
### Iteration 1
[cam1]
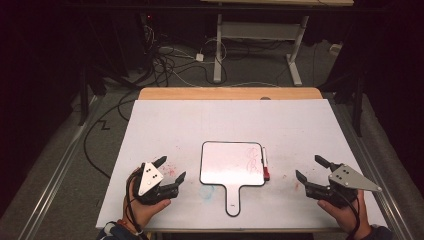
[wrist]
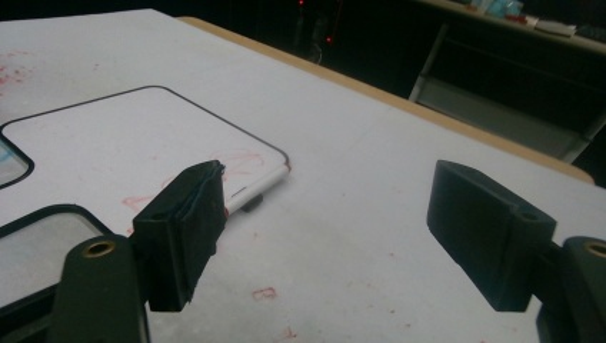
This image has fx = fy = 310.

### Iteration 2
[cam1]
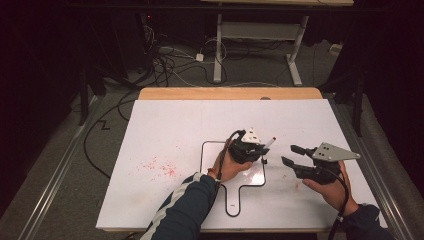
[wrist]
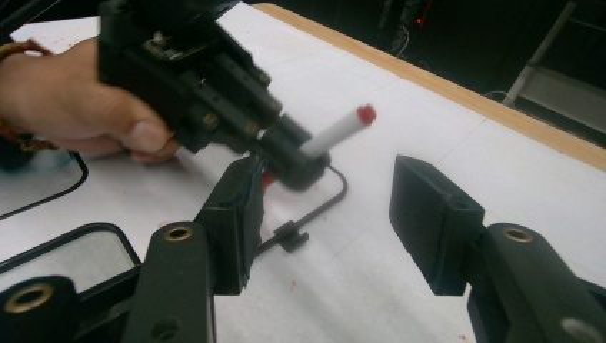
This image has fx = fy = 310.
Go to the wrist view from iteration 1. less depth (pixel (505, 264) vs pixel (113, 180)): Pixel (505, 264)
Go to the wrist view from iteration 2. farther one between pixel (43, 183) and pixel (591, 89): Pixel (591, 89)
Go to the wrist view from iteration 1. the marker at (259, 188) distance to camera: 10 in
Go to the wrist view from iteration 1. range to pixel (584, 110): 51 in
